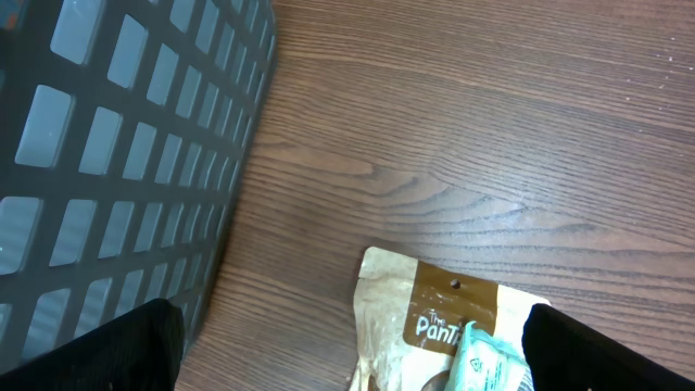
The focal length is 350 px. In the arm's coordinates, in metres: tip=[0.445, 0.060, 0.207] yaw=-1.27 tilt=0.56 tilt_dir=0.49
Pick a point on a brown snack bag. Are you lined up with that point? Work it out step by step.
Brown snack bag: at (418, 300)
Spot straight below the gripper: (374, 260)
Offset right in the image ≈ 0.034 m
Offset up in the image ≈ -0.029 m
Image right, in the arm's axes = (cos(yaw), sin(yaw)) = (cos(-1.27), sin(-1.27)) = (0.296, -0.955)
Image up, in the arm's axes = (-sin(yaw), cos(yaw)) = (0.955, 0.296)
Move = offset right · image right + offset up · image up = 0.034 · (0.296, -0.955) + (-0.029) · (0.955, 0.296) = (-0.018, -0.041) m
Goal = tip + move = (0.445, 0.060) + (-0.018, -0.041) = (0.427, 0.019) m
Length of the move = √((-0.018)² + (-0.041)²) = 0.045 m
Lined up (within 0.02 m)? 0.045 ≥ 0.02, so no
